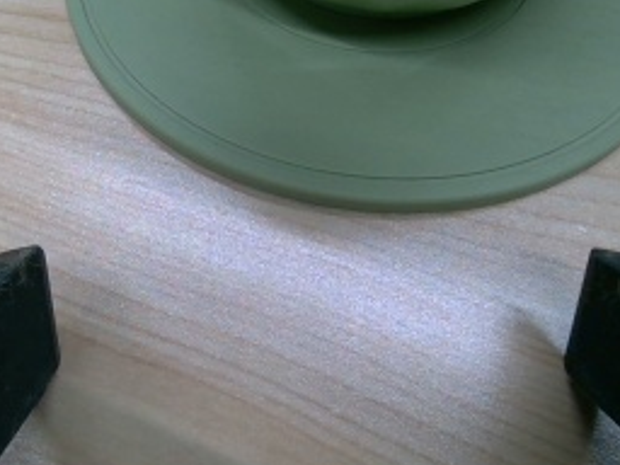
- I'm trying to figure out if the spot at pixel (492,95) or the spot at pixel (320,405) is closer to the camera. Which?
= spot at pixel (320,405)
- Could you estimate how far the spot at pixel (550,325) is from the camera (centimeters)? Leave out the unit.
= 10.2
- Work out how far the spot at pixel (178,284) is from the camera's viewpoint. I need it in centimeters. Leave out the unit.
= 9.9
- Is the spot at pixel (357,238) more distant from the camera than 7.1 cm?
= Yes.
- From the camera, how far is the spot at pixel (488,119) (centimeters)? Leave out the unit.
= 11.8
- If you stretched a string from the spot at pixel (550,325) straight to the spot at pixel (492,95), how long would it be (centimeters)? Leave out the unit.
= 5.2
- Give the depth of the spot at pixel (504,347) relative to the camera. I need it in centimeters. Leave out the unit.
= 9.9
